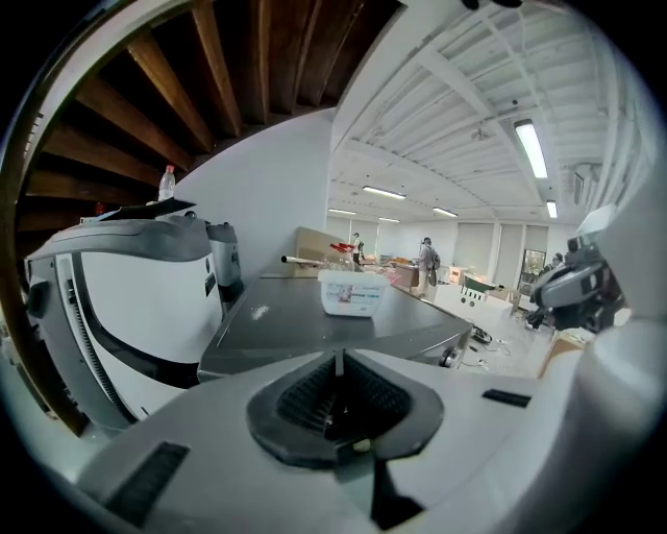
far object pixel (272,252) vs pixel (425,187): pixel (425,187)
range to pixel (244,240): 132 cm
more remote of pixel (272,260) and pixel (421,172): pixel (421,172)
